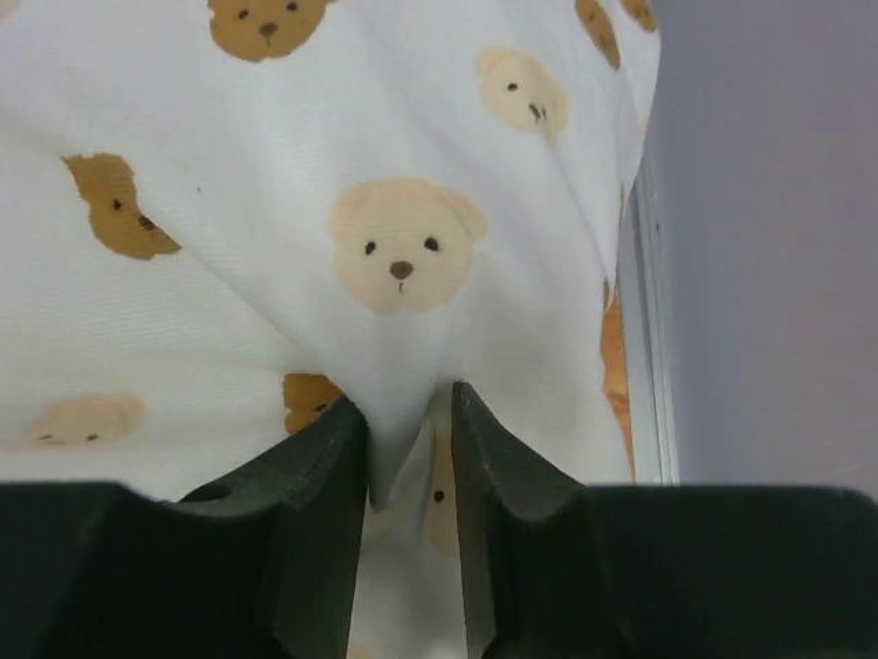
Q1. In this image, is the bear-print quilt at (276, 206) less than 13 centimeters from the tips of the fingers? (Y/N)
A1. Y

